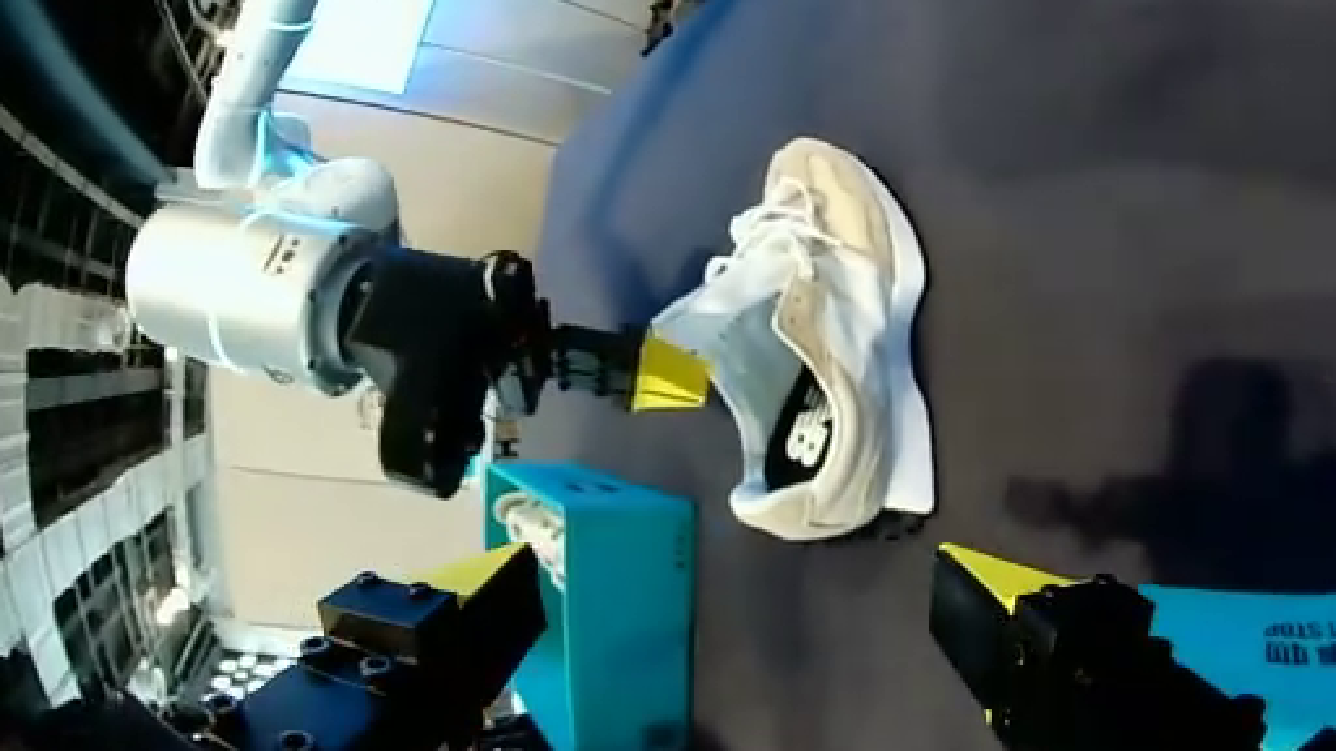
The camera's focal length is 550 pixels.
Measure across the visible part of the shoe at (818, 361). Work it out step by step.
Physical size: about 20.5 cm
Edge pixels: (753, 210), (883, 509)
Apparent size = sqrt((883 - 753)^2 + (509 - 210)^2) = 326 px
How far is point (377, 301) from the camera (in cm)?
22.4
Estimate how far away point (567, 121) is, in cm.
226.1
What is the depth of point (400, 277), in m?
0.23
